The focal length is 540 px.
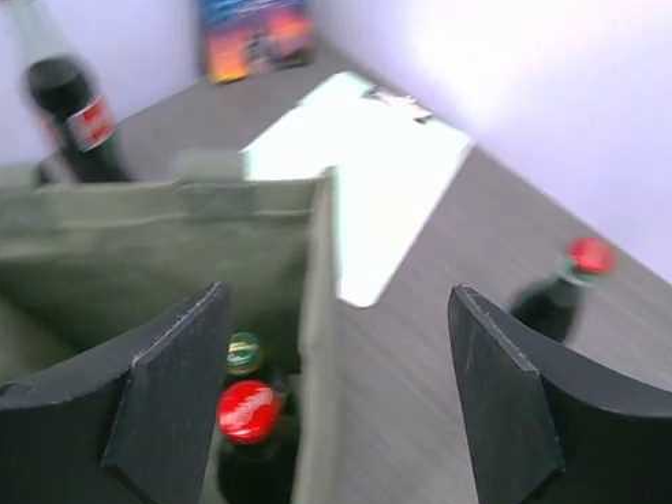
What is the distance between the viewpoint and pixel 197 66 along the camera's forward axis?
78.2 cm

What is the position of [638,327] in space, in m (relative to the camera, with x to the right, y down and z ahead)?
(0.334, 0.083, 0.580)

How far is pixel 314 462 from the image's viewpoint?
227 millimetres

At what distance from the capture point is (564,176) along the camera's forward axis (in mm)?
646

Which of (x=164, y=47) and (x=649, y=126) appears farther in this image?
(x=164, y=47)

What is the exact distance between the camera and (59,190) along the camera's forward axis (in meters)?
0.291

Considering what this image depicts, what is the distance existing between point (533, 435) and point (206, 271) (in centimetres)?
29.7

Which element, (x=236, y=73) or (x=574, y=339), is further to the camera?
(x=236, y=73)

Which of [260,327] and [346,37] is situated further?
[346,37]

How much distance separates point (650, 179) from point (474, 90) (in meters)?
0.236

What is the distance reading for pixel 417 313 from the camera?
57.9 cm

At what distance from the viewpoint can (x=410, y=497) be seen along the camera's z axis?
0.478 metres

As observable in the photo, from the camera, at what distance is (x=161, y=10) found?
0.687 meters

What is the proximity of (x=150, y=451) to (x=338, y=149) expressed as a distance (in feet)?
2.076

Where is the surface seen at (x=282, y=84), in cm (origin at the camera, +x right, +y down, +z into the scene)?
(-7.9, -24.6, 77.7)

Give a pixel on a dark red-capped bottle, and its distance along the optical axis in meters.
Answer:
[564,286], 0.361 meters

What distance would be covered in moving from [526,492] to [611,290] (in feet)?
1.942

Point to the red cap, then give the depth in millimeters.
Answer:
(245, 414), 234 millimeters

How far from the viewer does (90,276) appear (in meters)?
0.360
